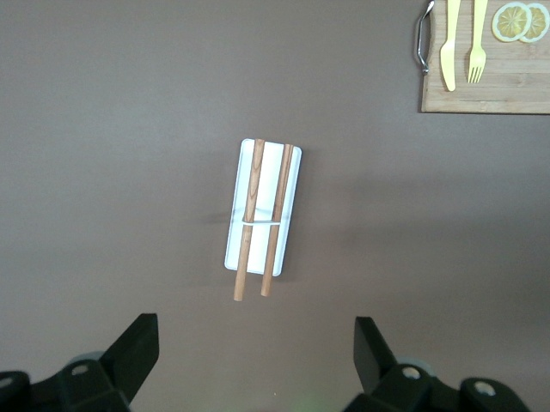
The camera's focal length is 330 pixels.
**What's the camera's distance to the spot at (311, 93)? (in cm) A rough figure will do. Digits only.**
57

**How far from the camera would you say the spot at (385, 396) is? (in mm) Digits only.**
91

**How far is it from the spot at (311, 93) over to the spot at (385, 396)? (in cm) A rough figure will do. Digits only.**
55

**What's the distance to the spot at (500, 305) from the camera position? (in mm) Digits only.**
641

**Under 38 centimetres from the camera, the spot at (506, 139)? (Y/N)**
N

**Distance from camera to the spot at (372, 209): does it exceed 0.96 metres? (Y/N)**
N

